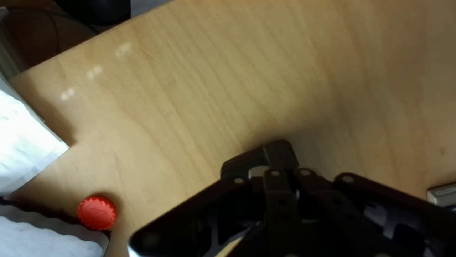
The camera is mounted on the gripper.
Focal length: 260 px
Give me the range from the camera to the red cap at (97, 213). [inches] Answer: Roughly 8.6in.
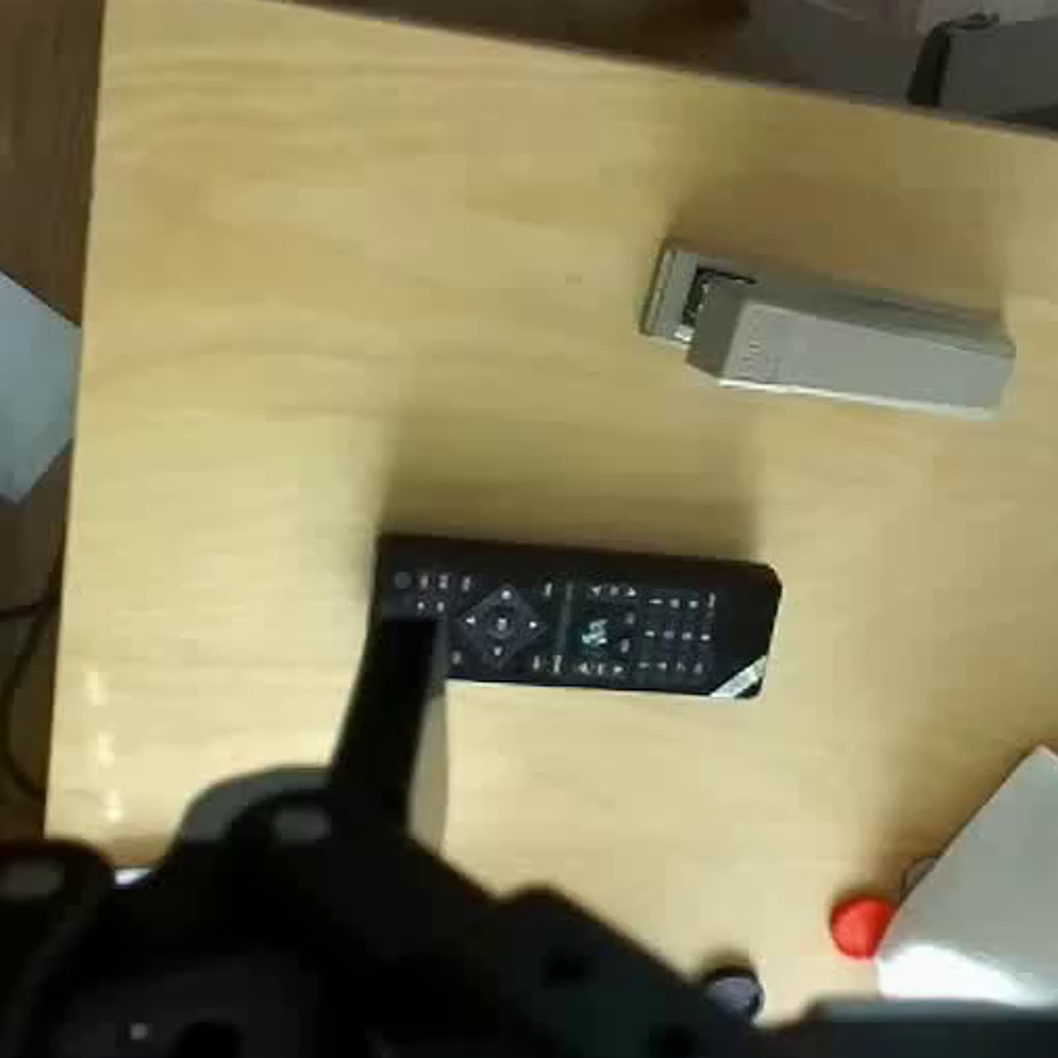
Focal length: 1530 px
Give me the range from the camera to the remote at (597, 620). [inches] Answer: Roughly 23.1in.
